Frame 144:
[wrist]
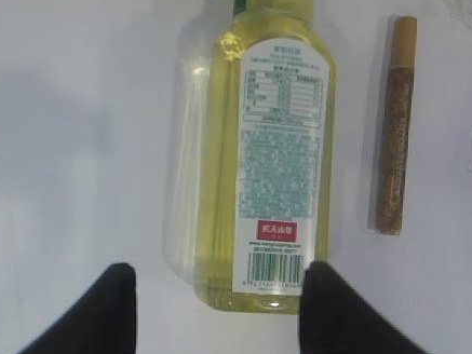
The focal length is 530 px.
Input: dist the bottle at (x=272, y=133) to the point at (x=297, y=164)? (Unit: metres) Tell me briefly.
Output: Around 0.018 metres.
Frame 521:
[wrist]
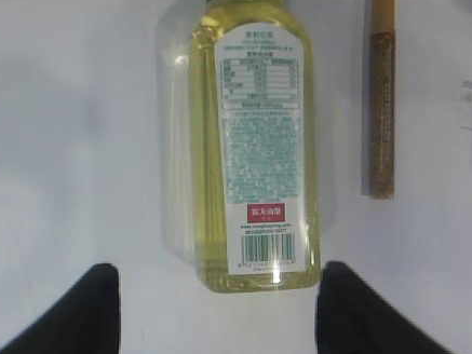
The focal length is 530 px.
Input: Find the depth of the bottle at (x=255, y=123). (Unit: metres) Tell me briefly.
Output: It's 0.246 metres away.
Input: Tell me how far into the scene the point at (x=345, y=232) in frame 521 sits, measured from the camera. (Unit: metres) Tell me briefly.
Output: That's 0.321 metres.
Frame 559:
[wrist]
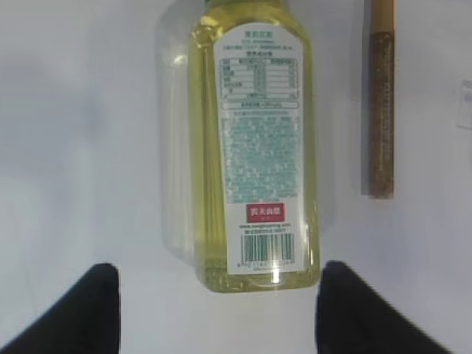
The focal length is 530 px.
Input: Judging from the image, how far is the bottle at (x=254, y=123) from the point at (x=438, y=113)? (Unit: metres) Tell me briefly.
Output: Somewhere around 0.145 metres.
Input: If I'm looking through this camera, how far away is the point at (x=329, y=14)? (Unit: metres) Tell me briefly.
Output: Its depth is about 0.317 metres.
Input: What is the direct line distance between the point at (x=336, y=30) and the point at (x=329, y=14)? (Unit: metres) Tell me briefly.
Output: Estimated: 0.010 metres.
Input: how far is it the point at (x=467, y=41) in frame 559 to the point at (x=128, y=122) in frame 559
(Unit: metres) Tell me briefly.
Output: Around 0.214 metres, point to point.
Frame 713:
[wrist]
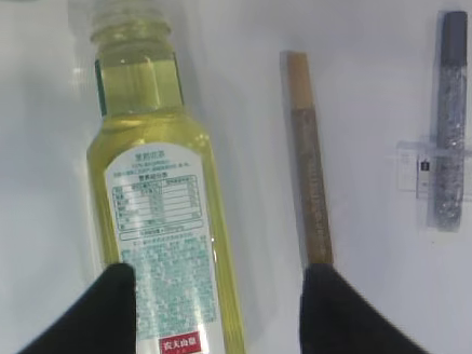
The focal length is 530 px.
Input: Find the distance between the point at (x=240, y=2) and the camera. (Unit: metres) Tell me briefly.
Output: Estimated at 0.299 metres.
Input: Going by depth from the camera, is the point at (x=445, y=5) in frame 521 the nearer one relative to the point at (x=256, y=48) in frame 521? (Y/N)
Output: N
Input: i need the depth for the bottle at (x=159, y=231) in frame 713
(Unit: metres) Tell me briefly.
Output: Maybe 0.230 metres.
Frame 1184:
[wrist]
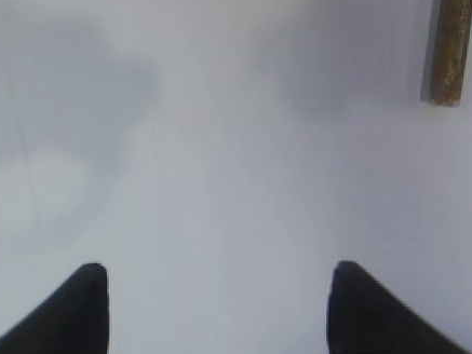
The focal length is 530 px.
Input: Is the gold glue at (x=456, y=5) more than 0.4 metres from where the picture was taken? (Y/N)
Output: N
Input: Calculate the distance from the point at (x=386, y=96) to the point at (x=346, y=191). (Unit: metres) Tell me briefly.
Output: I'd say 0.052 metres.
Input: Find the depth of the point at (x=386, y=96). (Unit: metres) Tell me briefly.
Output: 0.272 metres from the camera.
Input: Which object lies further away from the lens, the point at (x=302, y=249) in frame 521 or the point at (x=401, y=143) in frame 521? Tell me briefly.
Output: Looks like the point at (x=401, y=143) in frame 521.
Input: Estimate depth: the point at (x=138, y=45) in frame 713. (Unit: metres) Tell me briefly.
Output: I'd estimate 0.244 metres.
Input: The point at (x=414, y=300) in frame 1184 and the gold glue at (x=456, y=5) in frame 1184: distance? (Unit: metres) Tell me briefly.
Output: I'd say 0.151 metres.
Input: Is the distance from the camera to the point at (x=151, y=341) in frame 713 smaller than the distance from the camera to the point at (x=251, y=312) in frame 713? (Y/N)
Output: Y
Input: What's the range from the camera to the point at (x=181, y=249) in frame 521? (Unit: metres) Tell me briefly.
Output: The depth is 0.300 metres.
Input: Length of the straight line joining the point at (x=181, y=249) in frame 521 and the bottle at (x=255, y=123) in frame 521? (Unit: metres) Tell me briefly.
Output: Around 0.094 metres.
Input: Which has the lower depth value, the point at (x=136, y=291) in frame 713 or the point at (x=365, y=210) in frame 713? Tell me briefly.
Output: The point at (x=136, y=291) in frame 713 is in front.
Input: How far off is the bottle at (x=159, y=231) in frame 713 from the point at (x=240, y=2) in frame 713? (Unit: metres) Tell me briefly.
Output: About 0.145 metres apart.
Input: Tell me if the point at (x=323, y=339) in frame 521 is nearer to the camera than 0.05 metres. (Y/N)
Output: N
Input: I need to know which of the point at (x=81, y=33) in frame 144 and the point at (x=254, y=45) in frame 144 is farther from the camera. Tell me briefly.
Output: It's the point at (x=81, y=33) in frame 144.
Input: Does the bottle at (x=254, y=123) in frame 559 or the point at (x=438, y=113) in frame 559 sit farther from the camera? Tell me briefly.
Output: That's the point at (x=438, y=113) in frame 559.
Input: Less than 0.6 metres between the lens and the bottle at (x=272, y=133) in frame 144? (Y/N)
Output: Y
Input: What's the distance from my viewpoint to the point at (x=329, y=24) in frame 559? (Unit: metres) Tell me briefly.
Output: Estimated at 0.317 metres.
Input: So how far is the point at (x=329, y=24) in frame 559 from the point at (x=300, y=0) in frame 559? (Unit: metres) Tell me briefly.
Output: Around 0.022 metres, point to point.
